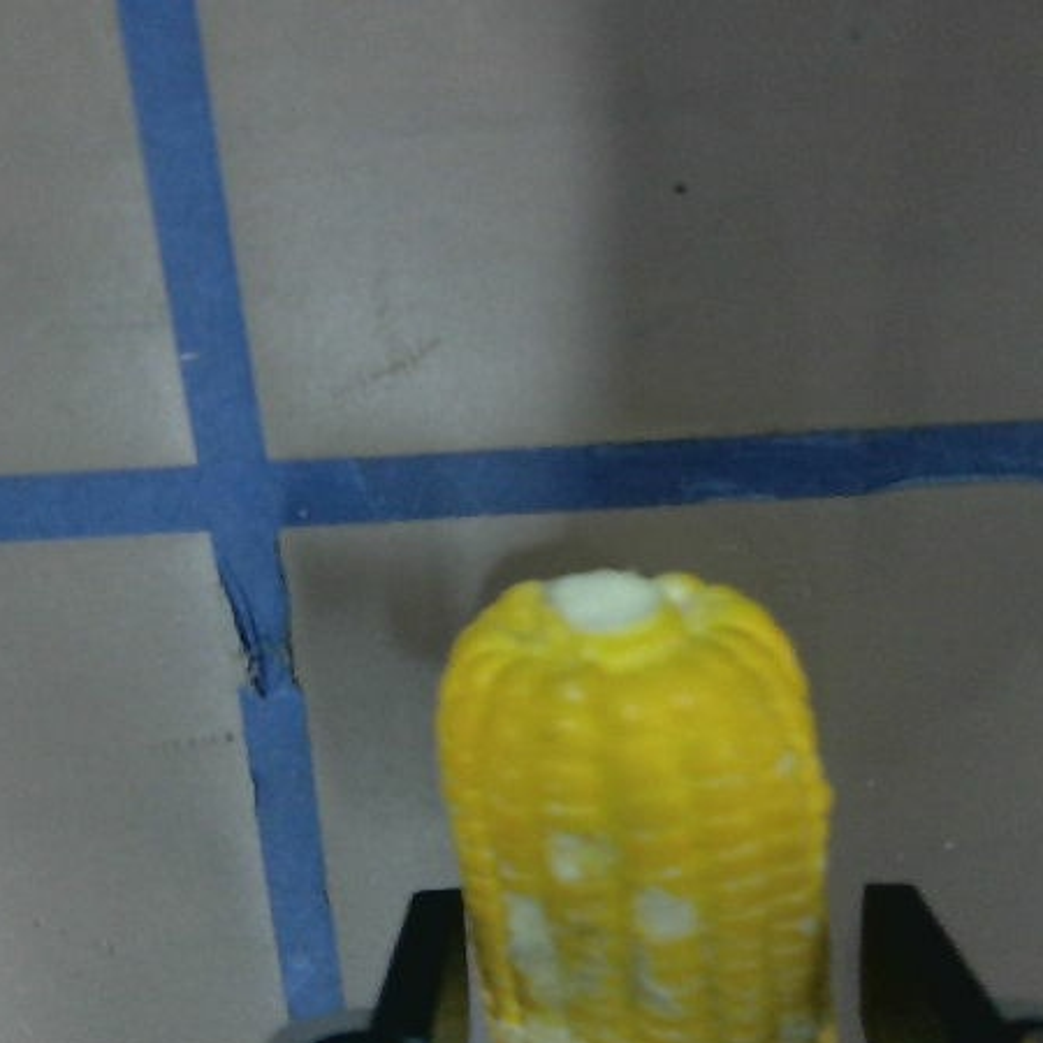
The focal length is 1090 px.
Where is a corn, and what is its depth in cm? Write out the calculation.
Position in the image: (640, 800)
Endpoints: (457, 847), (825, 840)
Apparent span = √((825 − 457)² + (847 − 840)²) = 368 px
Real span ≈ 4.7 cm
Depth = focal length × real span / apparent span = 1090 × 4.7 / 368 = 13.9 cm
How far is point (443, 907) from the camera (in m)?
0.146
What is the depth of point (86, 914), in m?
0.184
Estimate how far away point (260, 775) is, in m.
0.177
